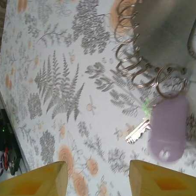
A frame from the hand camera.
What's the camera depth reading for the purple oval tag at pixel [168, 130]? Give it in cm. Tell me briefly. About 12.3cm from the camera.
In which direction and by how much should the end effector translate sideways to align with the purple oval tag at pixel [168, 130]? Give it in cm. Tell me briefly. Probably 5.2cm right.
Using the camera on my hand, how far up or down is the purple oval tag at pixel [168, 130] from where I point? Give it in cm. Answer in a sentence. Offset is 0.2cm up.
